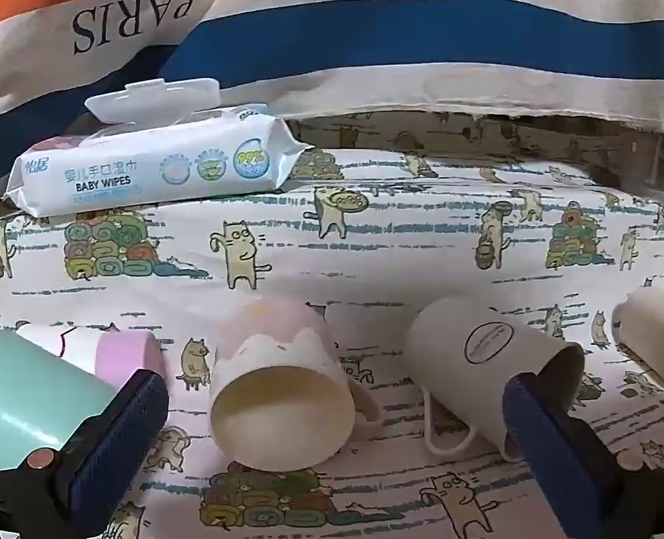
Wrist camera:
- Could you estimate how far the cream-and-pink cat mug at (279, 395) is from the camera?
- The distance from the camera to the cream-and-pink cat mug at (279, 395) is 0.233 metres.
- Work out how far pixel (25, 351) is from the camera's viewpoint.
- From the viewpoint of this photo, pixel (25, 351) is 0.160 metres away.
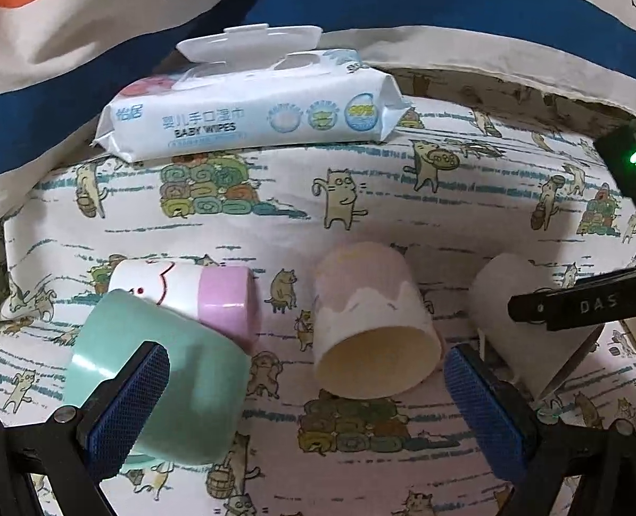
- Could you estimate how far the white-and-pink cup at (194, 294) is from the camera?
- The distance from the camera to the white-and-pink cup at (194, 294) is 0.218 metres.
- Work out how far the white mug at (531, 352) is from the camera's viewpoint.
- From the viewpoint of this photo, the white mug at (531, 352) is 0.193 metres away.
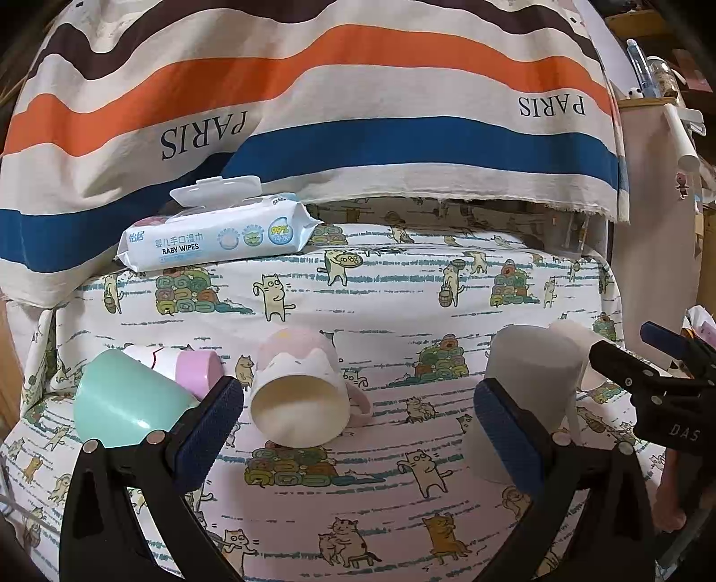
- Could you estimate how far pixel (470, 490) is from the camera?
- The distance from the camera to pixel (470, 490) is 0.161 metres.
- Work out how far pixel (380, 100) is from the camera's viewpoint.
- From the viewpoint of this photo, pixel (380, 100) is 0.275 metres away.
